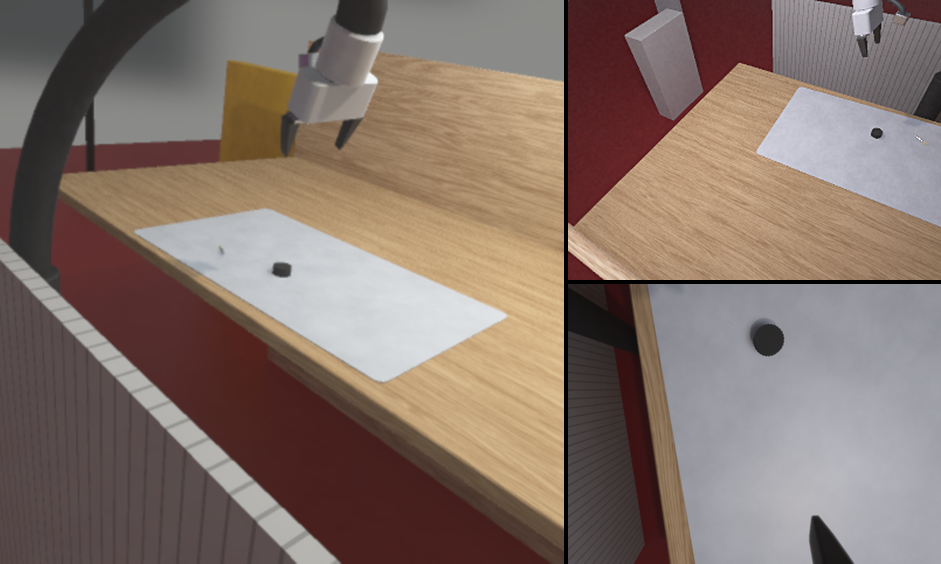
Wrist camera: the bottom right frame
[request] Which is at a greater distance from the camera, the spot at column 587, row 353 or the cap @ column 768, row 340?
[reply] spot at column 587, row 353
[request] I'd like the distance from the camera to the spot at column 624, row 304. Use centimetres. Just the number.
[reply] 114.9
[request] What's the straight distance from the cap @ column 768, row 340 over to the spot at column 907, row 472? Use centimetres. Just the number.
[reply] 25.8
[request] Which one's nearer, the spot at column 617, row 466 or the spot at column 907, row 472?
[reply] spot at column 907, row 472
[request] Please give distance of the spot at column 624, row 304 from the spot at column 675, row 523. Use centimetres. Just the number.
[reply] 105.6
